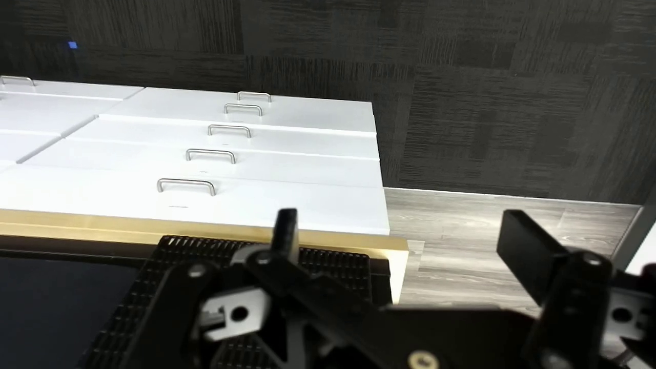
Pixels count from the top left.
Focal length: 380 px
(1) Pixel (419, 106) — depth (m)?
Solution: 1.44m.
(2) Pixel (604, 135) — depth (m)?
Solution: 1.47m.
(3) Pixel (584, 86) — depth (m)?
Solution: 1.38m.
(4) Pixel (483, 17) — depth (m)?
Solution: 1.28m.
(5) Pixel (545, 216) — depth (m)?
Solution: 1.67m.
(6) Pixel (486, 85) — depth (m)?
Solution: 1.39m.
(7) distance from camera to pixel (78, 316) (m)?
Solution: 0.51m.
